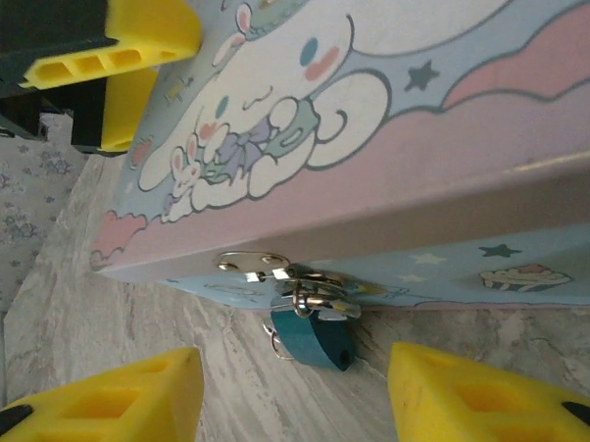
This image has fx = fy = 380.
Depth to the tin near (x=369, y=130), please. 2.3 inches
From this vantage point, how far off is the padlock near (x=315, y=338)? 4.5 inches
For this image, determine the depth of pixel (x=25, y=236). 23.5 inches
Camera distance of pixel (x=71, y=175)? 24.5 inches
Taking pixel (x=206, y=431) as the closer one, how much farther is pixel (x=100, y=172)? 12.6 inches
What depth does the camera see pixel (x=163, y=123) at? 5.1 inches
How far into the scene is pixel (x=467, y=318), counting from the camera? 4.3 inches
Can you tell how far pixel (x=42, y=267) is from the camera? 20.0 inches
